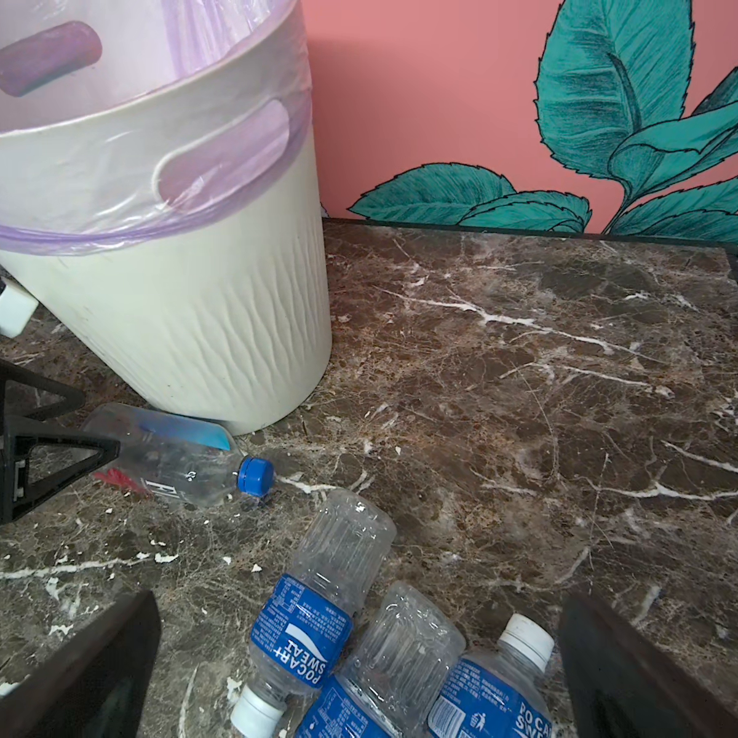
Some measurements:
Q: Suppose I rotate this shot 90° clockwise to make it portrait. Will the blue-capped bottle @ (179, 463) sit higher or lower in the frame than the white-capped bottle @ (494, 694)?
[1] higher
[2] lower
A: 1
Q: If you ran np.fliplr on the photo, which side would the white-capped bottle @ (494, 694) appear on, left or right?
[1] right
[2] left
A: 2
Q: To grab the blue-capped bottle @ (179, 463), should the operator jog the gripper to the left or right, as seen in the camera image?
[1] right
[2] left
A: 2
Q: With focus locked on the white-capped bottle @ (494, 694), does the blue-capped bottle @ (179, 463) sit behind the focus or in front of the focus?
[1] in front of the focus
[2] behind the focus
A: 2
